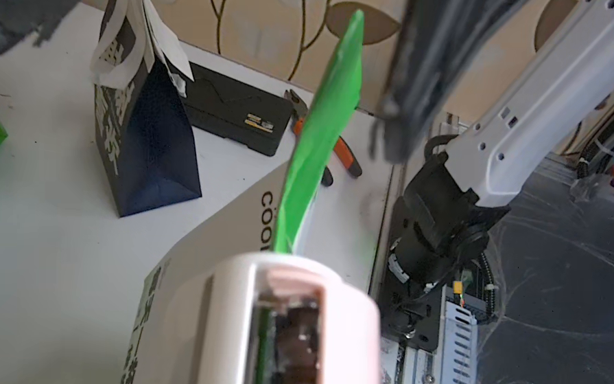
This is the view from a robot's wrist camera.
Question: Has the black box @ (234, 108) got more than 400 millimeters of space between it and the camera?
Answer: yep

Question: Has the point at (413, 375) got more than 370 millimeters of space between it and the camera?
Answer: yep

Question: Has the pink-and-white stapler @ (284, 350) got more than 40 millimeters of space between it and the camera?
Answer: yep

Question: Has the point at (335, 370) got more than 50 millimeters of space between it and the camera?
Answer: yep

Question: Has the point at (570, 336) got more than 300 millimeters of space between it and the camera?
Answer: yep

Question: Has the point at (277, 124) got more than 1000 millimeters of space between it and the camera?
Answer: nope

